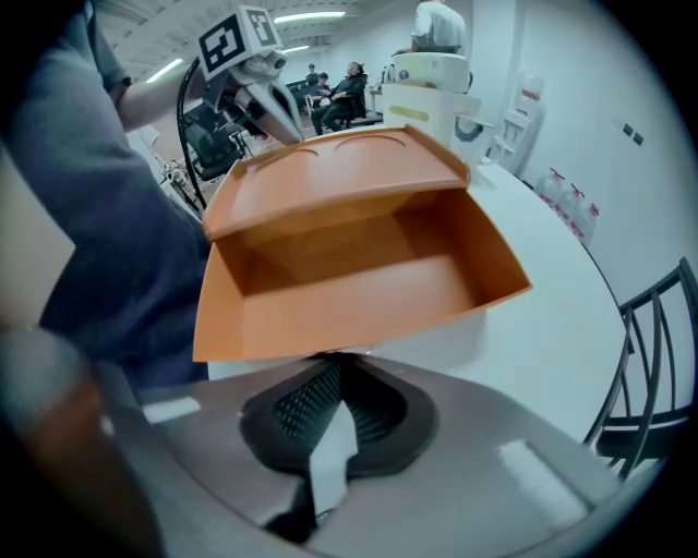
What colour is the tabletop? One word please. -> White
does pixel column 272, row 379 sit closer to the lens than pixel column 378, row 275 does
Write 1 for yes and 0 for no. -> 1
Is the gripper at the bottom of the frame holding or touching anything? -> It looks like it's gripping or touching the front edge of the open orange-brown box.
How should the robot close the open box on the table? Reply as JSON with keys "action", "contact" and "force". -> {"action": "swing the lid down over the open side while keeping the base steady", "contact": "free edge of the lid", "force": "gentle, so the thin walls don't bend"}
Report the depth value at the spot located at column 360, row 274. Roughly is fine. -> 15 cm
